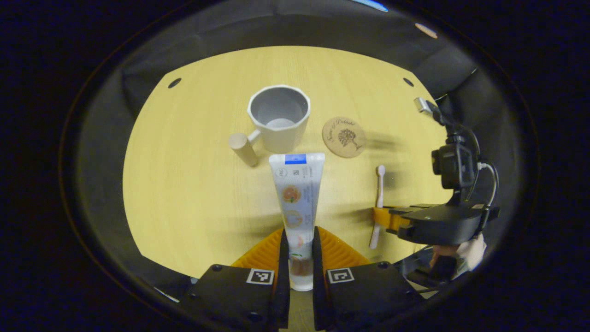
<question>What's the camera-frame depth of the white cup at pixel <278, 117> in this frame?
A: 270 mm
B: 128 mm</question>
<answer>A: 270 mm</answer>
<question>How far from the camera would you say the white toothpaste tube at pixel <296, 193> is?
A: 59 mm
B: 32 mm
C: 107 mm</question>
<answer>C: 107 mm</answer>
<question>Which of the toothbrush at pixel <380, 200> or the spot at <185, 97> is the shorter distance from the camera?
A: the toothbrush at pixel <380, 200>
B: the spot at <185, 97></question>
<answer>A: the toothbrush at pixel <380, 200></answer>
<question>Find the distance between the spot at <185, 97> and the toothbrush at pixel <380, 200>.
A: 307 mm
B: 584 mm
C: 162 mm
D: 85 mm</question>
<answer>B: 584 mm</answer>
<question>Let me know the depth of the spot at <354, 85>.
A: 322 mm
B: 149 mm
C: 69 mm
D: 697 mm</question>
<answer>A: 322 mm</answer>
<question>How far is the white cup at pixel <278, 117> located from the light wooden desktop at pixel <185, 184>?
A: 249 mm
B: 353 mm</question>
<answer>A: 249 mm</answer>
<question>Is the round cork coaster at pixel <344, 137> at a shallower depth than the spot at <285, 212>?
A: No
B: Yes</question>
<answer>A: No</answer>
